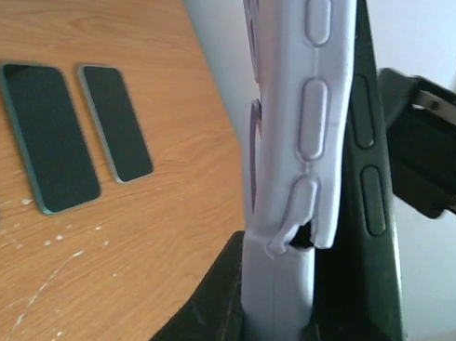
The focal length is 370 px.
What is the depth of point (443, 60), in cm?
69.7
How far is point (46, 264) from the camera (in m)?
0.307
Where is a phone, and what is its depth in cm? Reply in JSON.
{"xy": [39, 107], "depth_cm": 34.8}
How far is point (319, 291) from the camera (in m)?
0.062
